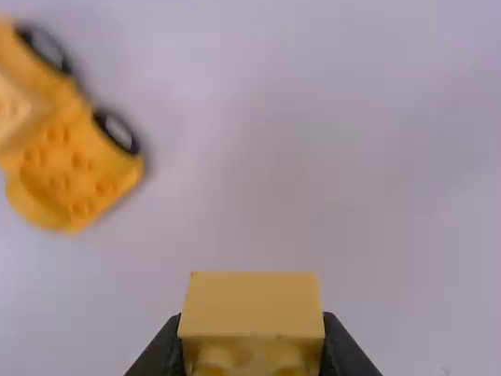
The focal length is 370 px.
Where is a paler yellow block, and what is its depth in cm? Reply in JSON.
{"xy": [251, 332], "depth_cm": 7.7}
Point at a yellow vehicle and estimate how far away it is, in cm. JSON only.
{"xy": [68, 155], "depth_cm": 16.8}
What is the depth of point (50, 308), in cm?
21.1
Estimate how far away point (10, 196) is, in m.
0.165
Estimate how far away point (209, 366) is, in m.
0.077
